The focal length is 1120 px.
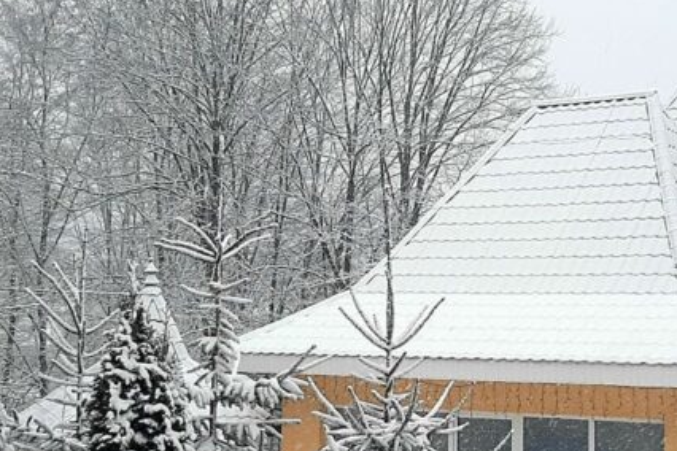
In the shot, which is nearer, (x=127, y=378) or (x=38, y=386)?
(x=127, y=378)

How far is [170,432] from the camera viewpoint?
6295 mm

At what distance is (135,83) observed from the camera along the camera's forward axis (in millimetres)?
25685

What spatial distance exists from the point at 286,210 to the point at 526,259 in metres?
14.2

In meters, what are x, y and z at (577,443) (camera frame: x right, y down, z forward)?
(2.29, 2.09, 10.45)

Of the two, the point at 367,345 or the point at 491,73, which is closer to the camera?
the point at 367,345

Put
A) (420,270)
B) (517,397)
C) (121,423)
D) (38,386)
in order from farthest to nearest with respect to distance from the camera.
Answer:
(38,386) > (420,270) > (517,397) > (121,423)

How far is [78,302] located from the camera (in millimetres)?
8006

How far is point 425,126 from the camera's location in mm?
27714

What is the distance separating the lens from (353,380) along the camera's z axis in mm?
11564

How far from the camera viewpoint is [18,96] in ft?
97.9

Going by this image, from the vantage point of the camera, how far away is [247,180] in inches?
1017

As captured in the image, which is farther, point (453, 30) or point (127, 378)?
point (453, 30)

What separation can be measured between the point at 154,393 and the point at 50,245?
2239 cm

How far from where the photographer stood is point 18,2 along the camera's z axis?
3168 centimetres

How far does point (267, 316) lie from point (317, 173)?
3.65 m

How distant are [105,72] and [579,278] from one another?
17248 millimetres

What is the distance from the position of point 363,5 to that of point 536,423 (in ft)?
64.5

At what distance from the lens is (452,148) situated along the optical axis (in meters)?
27.9

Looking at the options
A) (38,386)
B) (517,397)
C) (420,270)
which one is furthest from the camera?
(38,386)

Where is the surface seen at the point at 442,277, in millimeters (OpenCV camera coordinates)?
(1202, 593, 12852)

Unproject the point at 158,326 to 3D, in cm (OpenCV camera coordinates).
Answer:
(-104, 59, 665)

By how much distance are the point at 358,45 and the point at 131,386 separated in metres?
22.9
